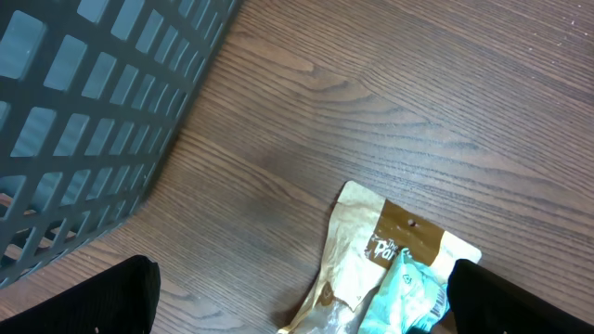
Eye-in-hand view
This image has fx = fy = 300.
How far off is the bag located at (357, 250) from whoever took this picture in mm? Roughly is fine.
314
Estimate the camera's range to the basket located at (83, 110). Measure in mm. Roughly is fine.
167
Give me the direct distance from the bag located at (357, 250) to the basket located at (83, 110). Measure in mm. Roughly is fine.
262
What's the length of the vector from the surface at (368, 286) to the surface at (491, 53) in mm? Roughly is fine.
267
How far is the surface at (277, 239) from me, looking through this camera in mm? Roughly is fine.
325
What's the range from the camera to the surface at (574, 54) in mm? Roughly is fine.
297
